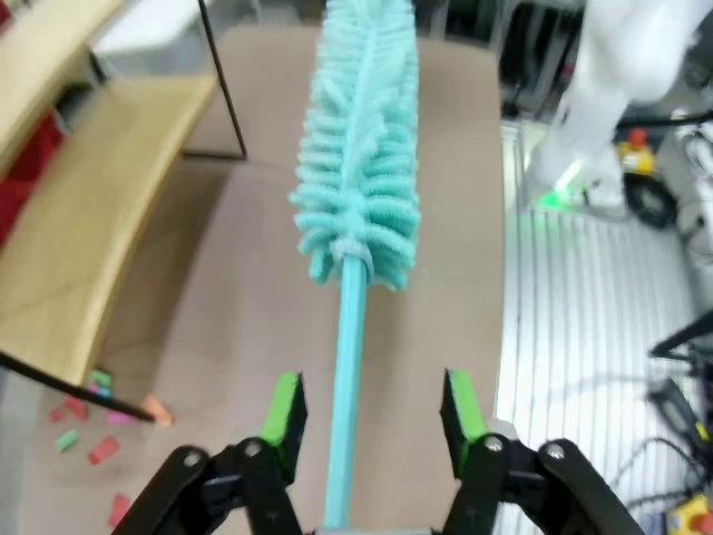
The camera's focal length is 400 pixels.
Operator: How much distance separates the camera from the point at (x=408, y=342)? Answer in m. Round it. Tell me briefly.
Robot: The point at (x=408, y=342) is at a depth of 0.48 m.
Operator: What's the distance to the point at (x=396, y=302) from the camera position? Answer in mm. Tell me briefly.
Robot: Measured from the camera, the point at (x=396, y=302) is 498 mm away.
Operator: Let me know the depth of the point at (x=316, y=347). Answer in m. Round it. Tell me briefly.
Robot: The point at (x=316, y=347) has a depth from the camera of 0.47 m.
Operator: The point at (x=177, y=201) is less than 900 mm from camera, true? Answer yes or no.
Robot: yes
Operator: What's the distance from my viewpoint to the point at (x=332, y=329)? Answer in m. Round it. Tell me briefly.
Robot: In camera coordinates, the point at (x=332, y=329) has a depth of 0.48 m.
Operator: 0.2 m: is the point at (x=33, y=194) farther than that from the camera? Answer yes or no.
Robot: yes
